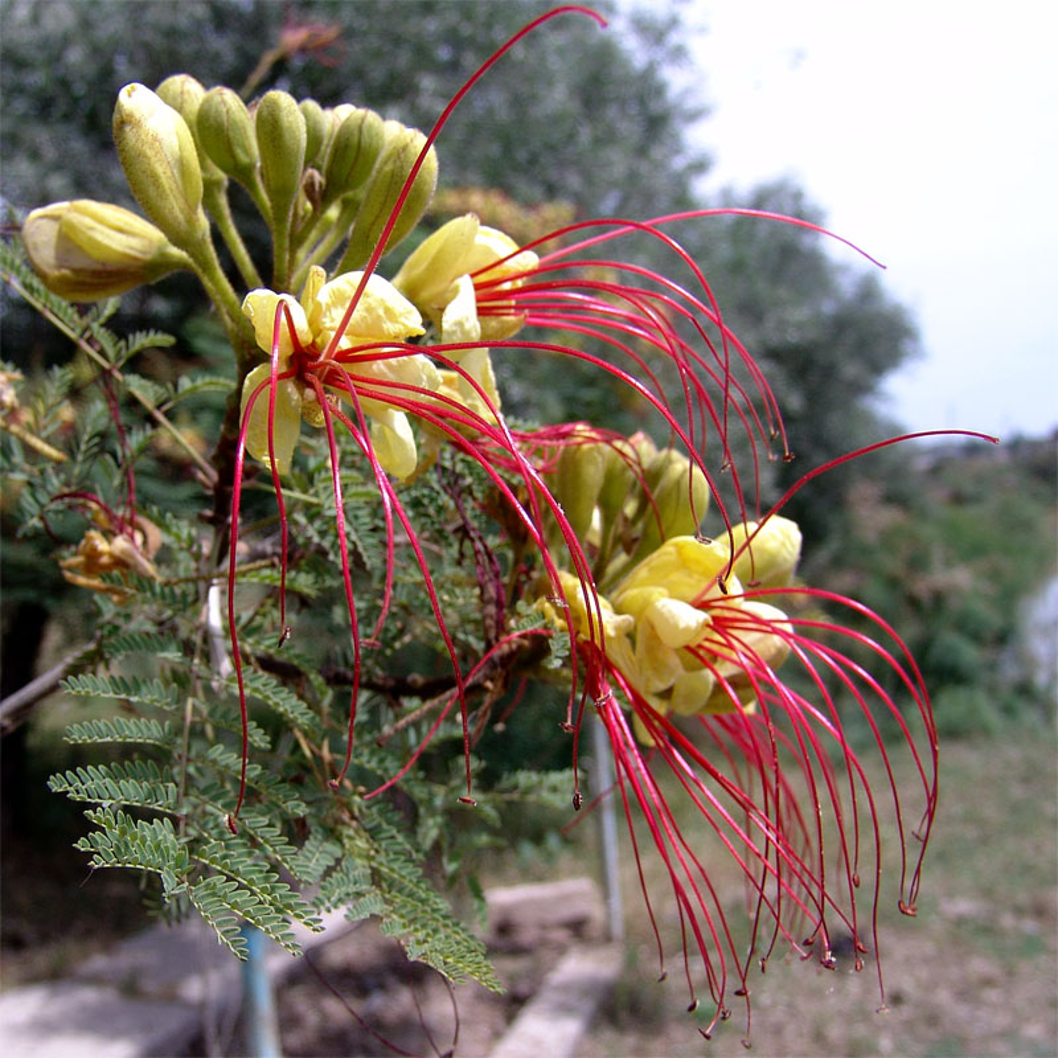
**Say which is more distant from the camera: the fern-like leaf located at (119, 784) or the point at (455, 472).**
point at (455, 472)

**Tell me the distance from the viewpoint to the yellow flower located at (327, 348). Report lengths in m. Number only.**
0.218

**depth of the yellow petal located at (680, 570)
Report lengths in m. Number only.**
0.245

